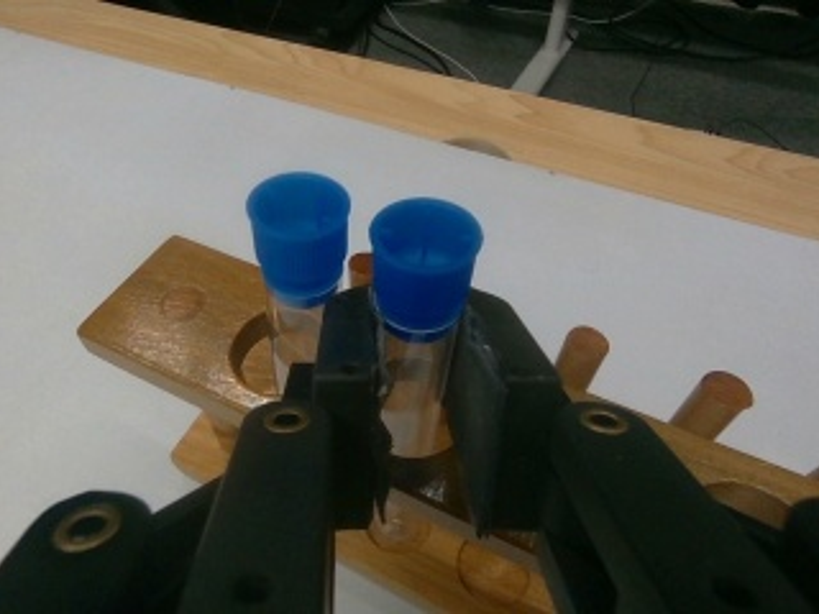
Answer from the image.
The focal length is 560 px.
### How far into the scene is the blue-capped test tube at pixel (423, 231), counting from the camera?
approx. 3 inches

### How far into the scene is the blue cap at pixel (300, 203), counting from the camera?
approx. 3 inches

